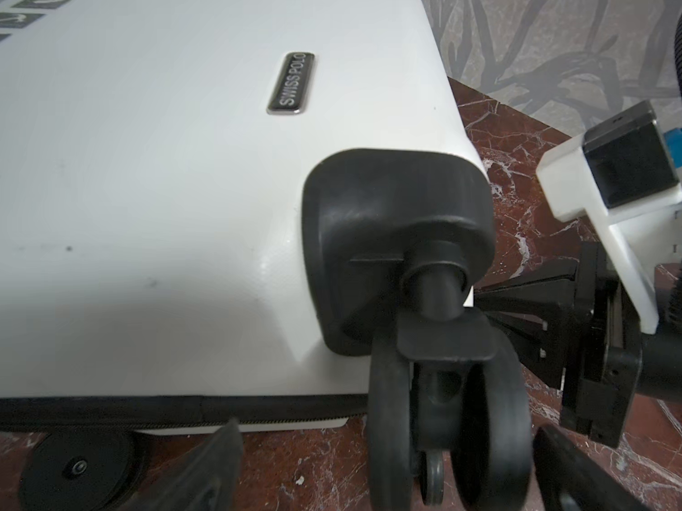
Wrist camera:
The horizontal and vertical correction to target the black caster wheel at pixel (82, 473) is 210 mm left and 125 mm down.
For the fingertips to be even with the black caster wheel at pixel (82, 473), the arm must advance 71 mm.
